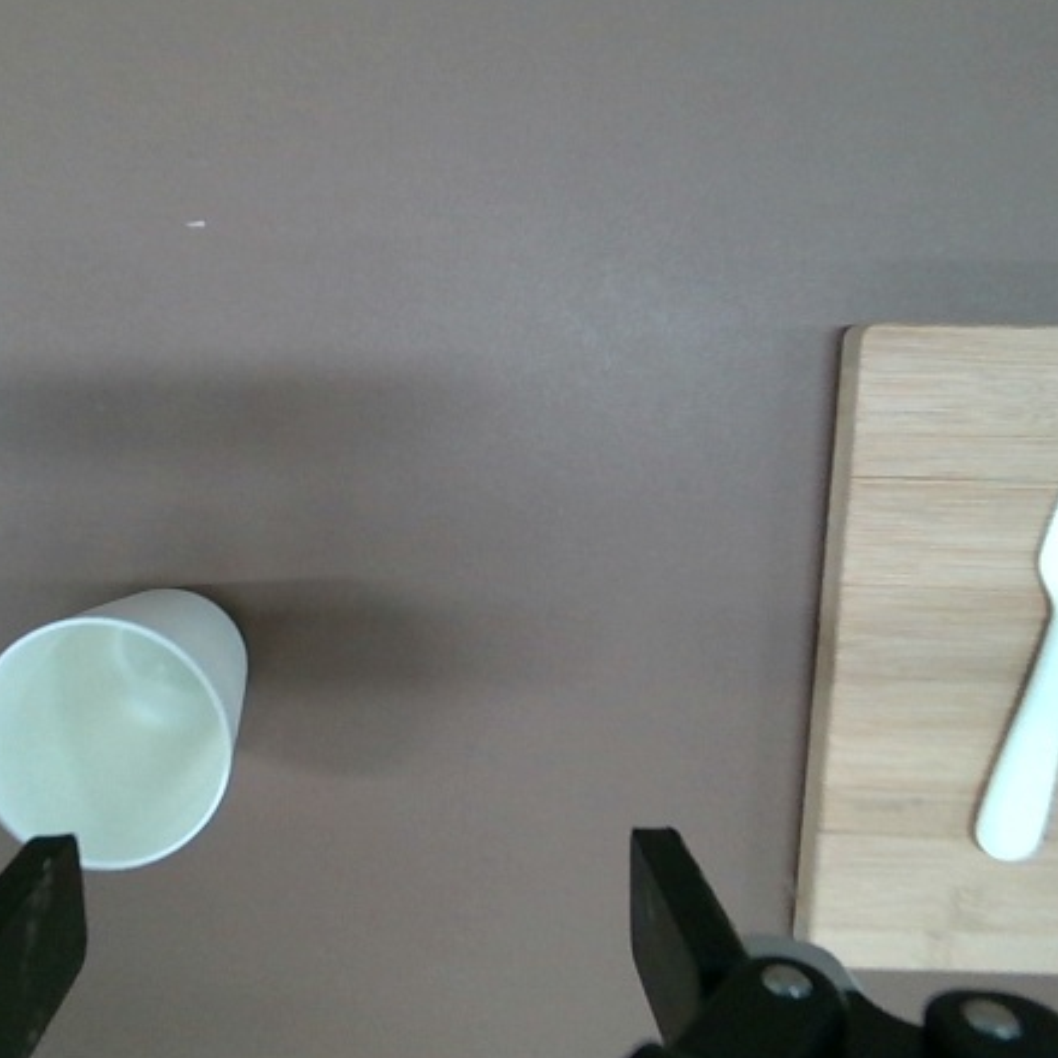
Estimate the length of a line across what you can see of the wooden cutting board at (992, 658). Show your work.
True span: about 23.5 cm
Edge pixels: (987, 970), (998, 328)
Span in the image = sqrt((998 - 987)^2 + (970 - 328)^2) = 642 px
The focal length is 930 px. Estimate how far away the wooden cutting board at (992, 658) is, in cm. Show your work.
Distance = focal length * true span / span in the image = 930 * 23.5 / 642 = 34.0 cm
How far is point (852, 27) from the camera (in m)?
0.31
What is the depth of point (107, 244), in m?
0.32
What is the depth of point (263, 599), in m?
0.34
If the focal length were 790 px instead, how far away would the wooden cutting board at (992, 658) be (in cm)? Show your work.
Distance = focal length * true span / span in the image = 790 * 23.5 / 642 = 28.9 cm
